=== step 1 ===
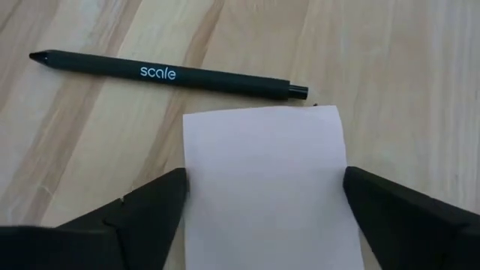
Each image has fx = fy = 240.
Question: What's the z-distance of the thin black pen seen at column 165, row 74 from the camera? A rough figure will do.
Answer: 11 centimetres

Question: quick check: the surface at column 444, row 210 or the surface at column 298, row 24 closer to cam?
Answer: the surface at column 444, row 210

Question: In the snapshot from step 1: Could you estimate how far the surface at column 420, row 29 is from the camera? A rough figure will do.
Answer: 11 centimetres

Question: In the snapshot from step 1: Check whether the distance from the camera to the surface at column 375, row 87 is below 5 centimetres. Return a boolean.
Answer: false

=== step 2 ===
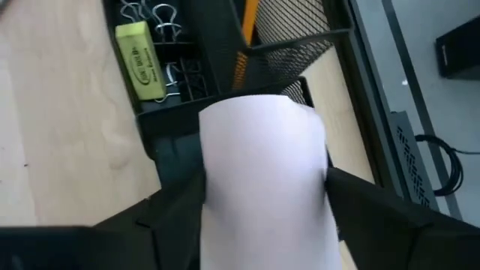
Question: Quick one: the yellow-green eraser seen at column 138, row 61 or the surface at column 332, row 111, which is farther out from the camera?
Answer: the surface at column 332, row 111

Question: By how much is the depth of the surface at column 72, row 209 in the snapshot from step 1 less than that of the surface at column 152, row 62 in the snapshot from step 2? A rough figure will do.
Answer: 6 centimetres

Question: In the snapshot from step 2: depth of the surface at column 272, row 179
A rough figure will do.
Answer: 9 centimetres

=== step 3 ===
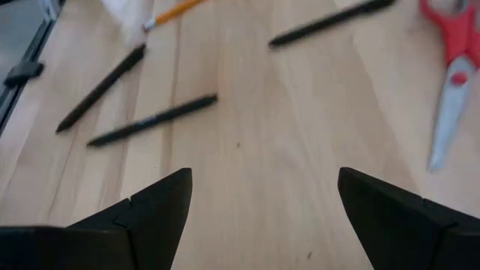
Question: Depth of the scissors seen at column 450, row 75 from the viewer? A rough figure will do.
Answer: 19 centimetres

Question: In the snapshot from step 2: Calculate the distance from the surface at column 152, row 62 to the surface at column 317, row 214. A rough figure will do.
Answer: 14 centimetres

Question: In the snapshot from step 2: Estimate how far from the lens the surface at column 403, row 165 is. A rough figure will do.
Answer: 21 centimetres

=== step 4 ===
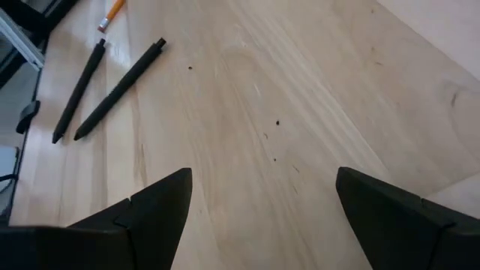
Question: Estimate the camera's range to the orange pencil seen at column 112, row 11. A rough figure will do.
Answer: 34 centimetres

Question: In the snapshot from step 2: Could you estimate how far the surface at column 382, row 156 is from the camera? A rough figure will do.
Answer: 21 centimetres

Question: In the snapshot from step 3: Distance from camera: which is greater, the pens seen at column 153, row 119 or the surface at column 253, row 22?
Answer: the surface at column 253, row 22

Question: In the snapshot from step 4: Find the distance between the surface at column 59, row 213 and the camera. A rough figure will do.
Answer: 23 centimetres

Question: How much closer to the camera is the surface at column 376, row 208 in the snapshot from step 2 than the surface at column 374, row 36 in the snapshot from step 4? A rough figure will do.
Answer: 6 centimetres

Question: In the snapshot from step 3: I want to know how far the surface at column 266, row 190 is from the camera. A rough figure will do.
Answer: 19 centimetres

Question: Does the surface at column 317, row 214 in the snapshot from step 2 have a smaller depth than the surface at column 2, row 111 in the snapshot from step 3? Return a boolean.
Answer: true

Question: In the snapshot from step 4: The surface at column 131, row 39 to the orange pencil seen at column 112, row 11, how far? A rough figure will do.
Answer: 10 centimetres

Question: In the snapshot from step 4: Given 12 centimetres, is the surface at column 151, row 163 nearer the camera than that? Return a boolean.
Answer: false

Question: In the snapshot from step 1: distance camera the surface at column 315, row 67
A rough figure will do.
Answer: 11 centimetres

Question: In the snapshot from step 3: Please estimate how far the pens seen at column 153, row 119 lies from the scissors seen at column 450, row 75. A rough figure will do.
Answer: 26 centimetres

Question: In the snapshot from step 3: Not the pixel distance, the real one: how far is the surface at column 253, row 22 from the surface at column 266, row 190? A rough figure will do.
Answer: 20 centimetres

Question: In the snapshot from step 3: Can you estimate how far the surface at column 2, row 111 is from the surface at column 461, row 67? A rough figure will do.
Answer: 51 centimetres

